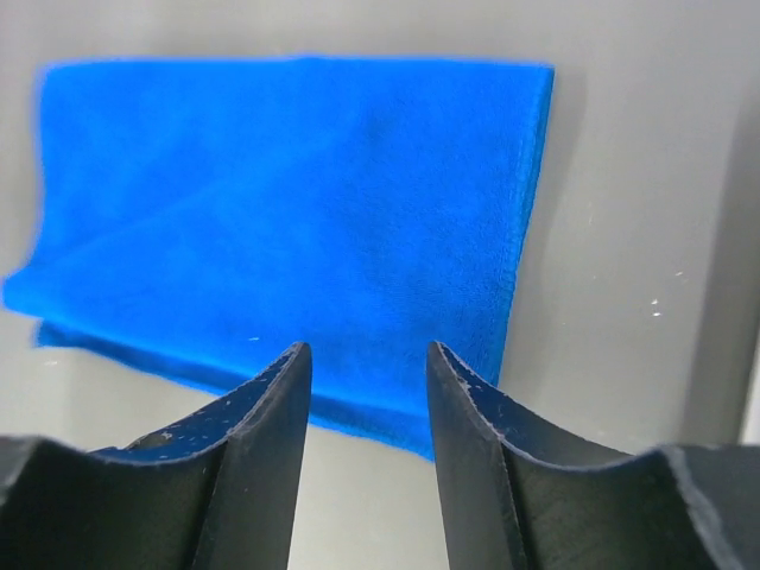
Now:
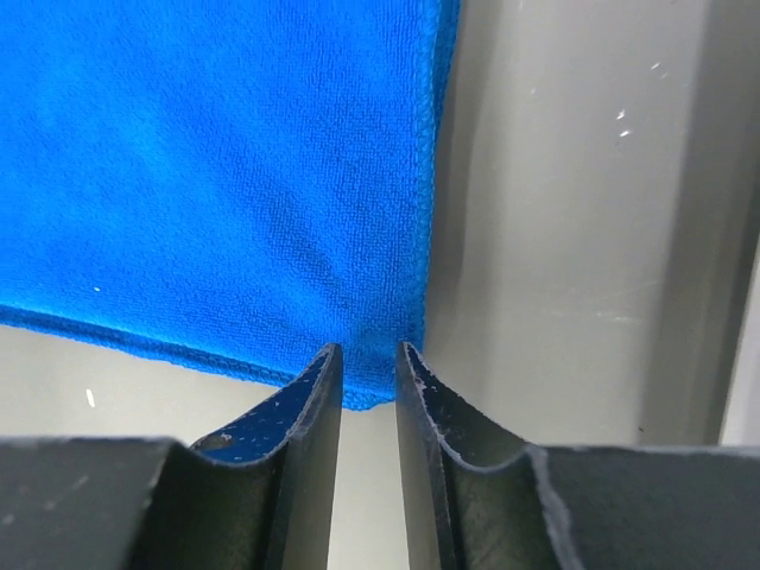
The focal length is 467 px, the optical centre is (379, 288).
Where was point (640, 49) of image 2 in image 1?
[669, 260]
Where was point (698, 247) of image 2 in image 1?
[707, 399]
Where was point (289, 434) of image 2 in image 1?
on the gripper
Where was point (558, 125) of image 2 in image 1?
[610, 301]
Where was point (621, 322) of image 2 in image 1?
[649, 446]
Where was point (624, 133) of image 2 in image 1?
[656, 313]
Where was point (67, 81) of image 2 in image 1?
[255, 218]
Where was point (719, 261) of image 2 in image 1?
[722, 411]
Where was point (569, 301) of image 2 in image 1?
[611, 425]
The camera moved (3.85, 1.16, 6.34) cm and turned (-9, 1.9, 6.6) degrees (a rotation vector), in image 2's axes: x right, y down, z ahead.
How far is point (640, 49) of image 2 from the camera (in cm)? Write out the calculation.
Match in image 1: (669, 260)
Lens distortion: small
Corrected for the turn = (669, 260) rotated by (9, -1.9, -6.6) degrees = (646, 154)
Shift in y = 154 - 49 = 105 px
Pixels from centre = 154 - 288 = -134 px
Depth = (focal length · move down - pixels from centre · move ahead) / shift = (467 · 1.16 - (-134) · 6.34) / 105 = (541.72 - (-849.56)) / 105 = 1391.28 / 105 = 13.3 cm
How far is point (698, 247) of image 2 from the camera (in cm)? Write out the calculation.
Match in image 1: (707, 399)
Lens distortion: small
Corrected for the turn = (707, 399) rotated by (9, -1.9, -6.6) degrees = (685, 287)
Shift in y = 287 - 247 = 40 px
Pixels from centre = 287 - 288 = -1 px
Depth = (focal length · move down - pixels from centre · move ahead) / shift = (467 · 1.16 - (-1) · 6.34) / 40 = (541.72 - (-6.34)) / 40 = 548.06 / 40 = 13.7 cm
